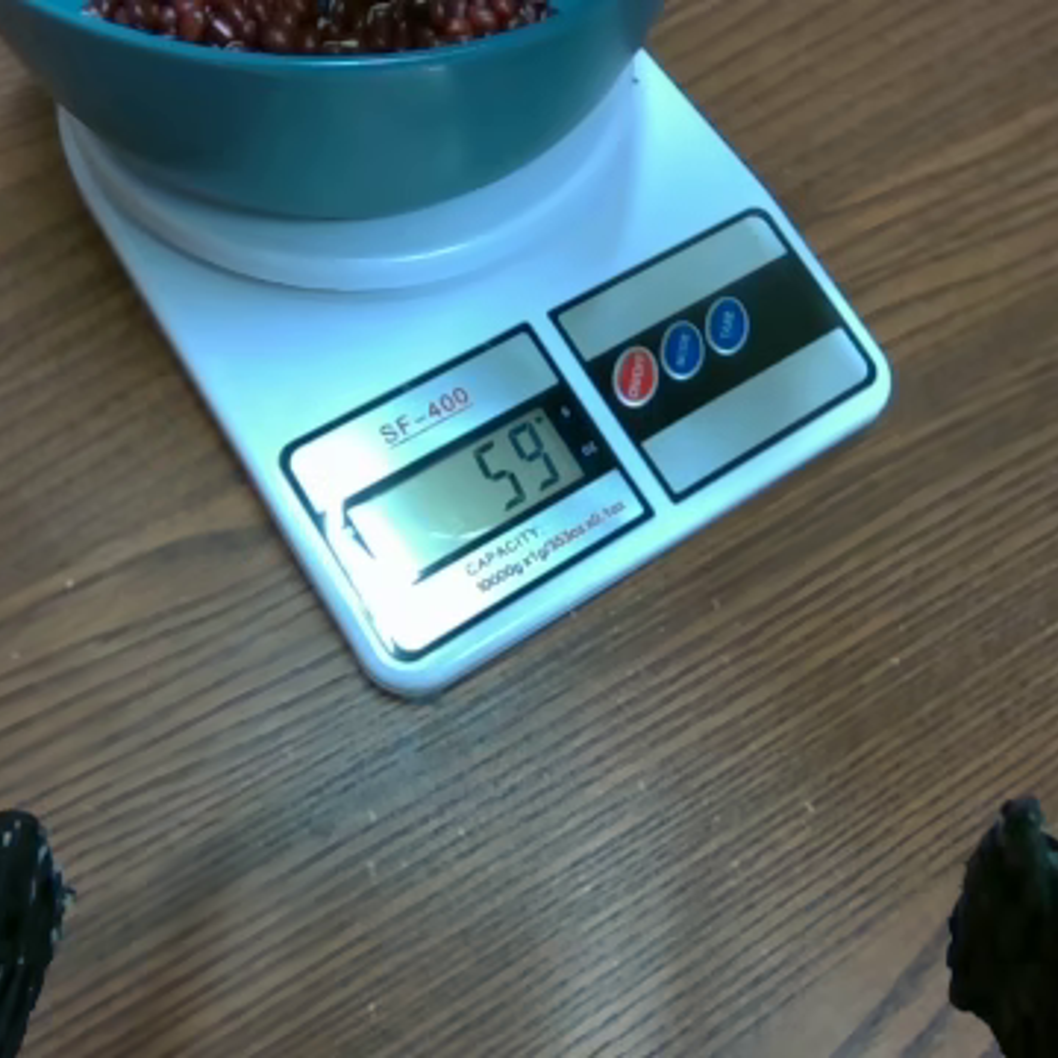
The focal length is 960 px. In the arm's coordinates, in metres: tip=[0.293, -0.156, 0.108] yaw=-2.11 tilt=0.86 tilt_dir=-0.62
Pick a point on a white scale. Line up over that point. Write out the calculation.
White scale: pixel (512, 371)
Where the gripper would land: (471, 901)
Gap right in the picture ≈ 0.005 m
Gap up in the picture ≈ 0.115 m
Picture right, in the arm's axes = (cos(yaw), sin(yaw)) = (cos(-2.11), sin(-2.11)) = (-0.513, -0.858)
Picture up, in the arm's axes = (-sin(yaw), cos(yaw)) = (0.858, -0.513)
Move = gap right × picture right + gap up × picture up = 0.005 × (-0.513, -0.858) + 0.115 × (0.858, -0.513) = (0.096, -0.063) m
Goal = tip + move = (0.293, -0.156) + (0.096, -0.063) = (0.389, -0.219) m
Distance to move = √(0.096² + (-0.063)²) = 0.115 m
Lined up already (within 0.02 m)? 0.115 ≥ 0.02, so no
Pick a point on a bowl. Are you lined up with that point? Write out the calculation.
Bowl: pixel (330, 136)
Where the gripper would land: (471, 901)
Gap right in the picture ≈ -0.032 m
Gap up in the picture ≈ 0.120 m
Picture right, in the arm's axes = (cos(yaw), sin(yaw)) = (cos(-2.11), sin(-2.11)) = (-0.513, -0.858)
Picture up, in the arm's axes = (-sin(yaw), cos(yaw)) = (0.858, -0.513)
Move = gap right × picture right + gap up × picture up = -0.032 × (-0.513, -0.858) + 0.120 × (0.858, -0.513) = (0.119, -0.034) m
Goal = tip + move = (0.293, -0.156) + (0.119, -0.034) = (0.412, -0.190) m
Distance to move = √(0.119² + (-0.034)²) = 0.124 m
Lined up (within 0.02 m)? 0.124 ≥ 0.02, so no
